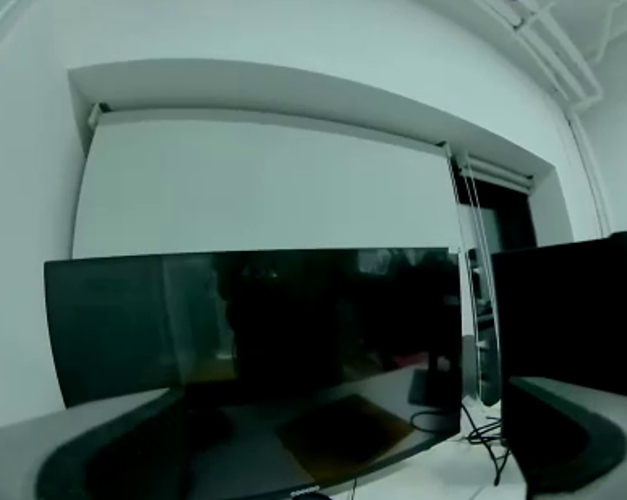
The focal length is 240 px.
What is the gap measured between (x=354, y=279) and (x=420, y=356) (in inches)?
6.61

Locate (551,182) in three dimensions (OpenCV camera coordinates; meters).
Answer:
(1.381, -0.444, 1.036)

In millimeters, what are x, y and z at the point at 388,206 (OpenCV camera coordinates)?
(239, -145, 766)

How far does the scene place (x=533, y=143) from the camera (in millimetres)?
976

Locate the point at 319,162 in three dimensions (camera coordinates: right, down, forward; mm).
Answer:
(16, -267, 731)

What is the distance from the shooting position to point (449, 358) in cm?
34.8

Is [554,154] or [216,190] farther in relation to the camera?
[554,154]

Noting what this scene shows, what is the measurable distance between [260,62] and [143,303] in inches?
25.57

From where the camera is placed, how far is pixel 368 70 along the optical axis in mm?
685

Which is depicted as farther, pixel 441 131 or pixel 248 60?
pixel 441 131

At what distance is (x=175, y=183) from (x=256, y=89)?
351mm

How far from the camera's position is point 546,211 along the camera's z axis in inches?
42.41

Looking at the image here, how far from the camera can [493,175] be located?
41.66 inches

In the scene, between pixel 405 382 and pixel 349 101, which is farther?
pixel 349 101

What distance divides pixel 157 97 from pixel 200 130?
17.4cm

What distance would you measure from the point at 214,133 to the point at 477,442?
104.9cm

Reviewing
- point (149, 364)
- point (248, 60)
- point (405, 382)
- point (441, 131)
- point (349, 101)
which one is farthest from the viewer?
point (441, 131)

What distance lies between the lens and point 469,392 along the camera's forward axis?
1.550ft

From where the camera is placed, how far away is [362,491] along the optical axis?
33.2cm

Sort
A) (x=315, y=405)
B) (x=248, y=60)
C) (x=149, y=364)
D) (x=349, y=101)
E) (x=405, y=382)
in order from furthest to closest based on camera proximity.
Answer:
(x=349, y=101) > (x=248, y=60) > (x=405, y=382) > (x=315, y=405) > (x=149, y=364)

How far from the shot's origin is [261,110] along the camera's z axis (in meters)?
0.725

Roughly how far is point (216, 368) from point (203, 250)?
1.273 feet

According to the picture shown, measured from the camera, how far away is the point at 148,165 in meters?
0.592
